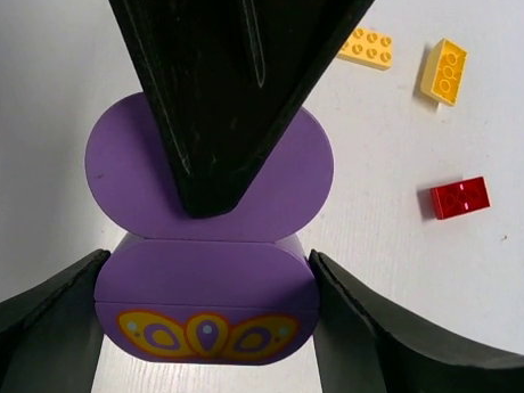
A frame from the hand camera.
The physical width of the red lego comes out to 3.1cm.
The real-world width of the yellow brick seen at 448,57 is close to 3.8cm.
